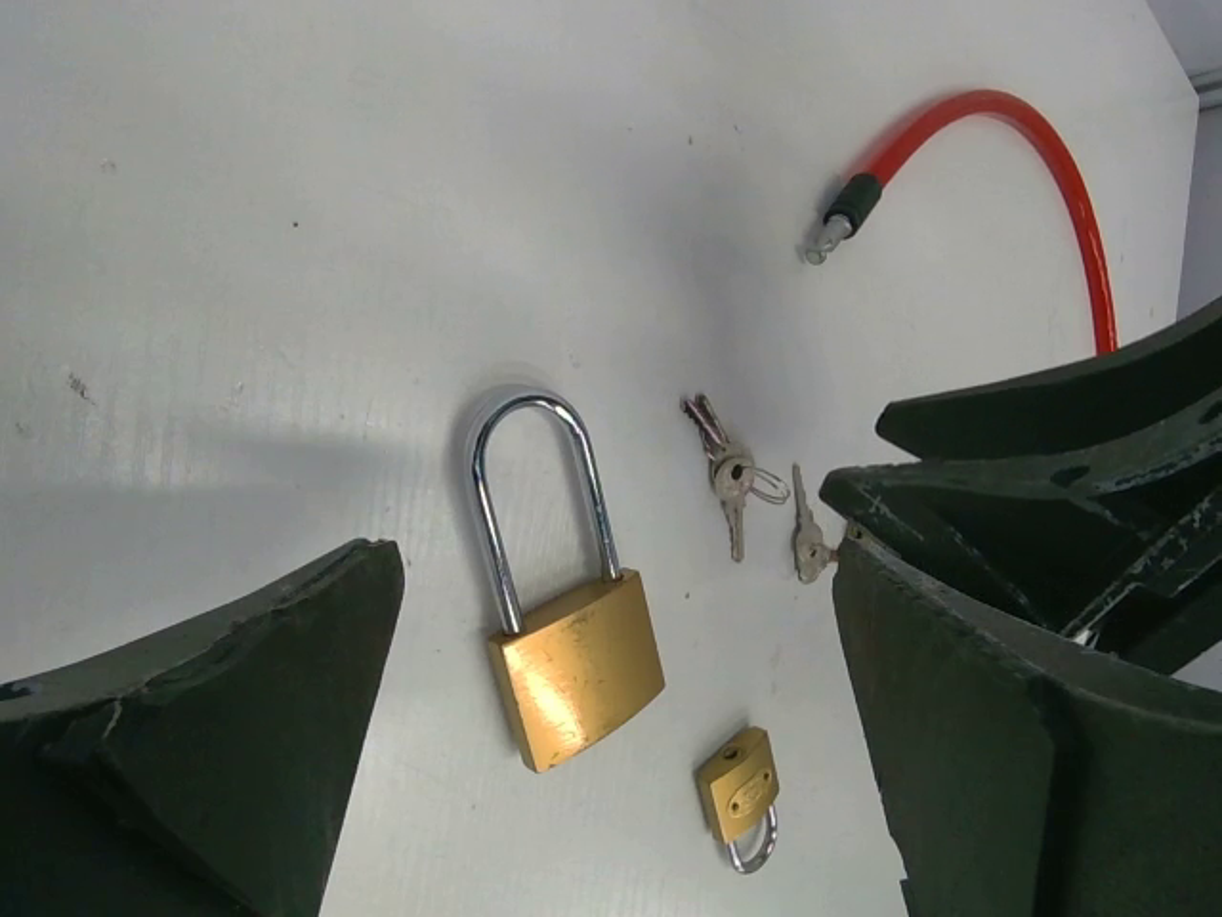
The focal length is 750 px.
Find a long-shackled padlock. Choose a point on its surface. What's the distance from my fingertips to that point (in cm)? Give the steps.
Where the fingertips would meet: pixel (612, 557), depth ≈ 14.9 cm
Long-shackled padlock: pixel (575, 663), depth ≈ 23.2 cm
Forward = object depth - fingertip depth = 23.2 - 14.9 = 8.3 cm
Right of the fingertips ≈ -1.1 cm
Down from the fingertips ≈ 4.3 cm
Straight-line distance = √(forward² + right² + down²) = √(8.3² + (-1.1)² + 4.3²) = 9.4 cm
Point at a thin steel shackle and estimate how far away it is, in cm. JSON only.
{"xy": [506, 400], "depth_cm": 22.2}
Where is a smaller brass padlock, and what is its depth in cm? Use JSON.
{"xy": [739, 784], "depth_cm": 29.5}
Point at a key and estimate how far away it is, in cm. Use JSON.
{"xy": [812, 554], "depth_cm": 33.2}
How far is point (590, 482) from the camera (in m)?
0.243
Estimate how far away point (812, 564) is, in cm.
33.1
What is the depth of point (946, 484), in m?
0.209
